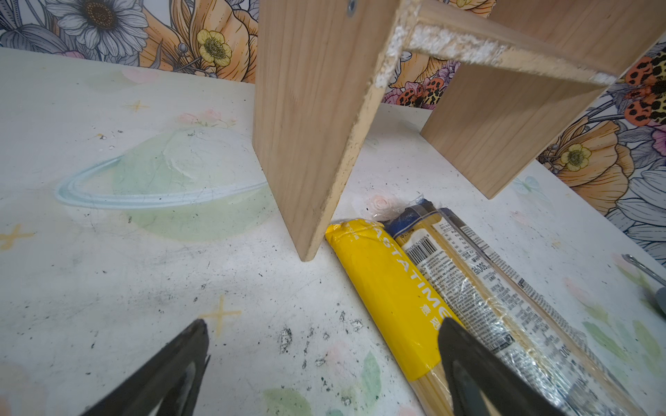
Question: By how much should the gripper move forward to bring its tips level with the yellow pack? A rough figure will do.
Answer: Roughly 91 millimetres.

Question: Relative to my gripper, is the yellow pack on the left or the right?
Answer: Confirmed: right.

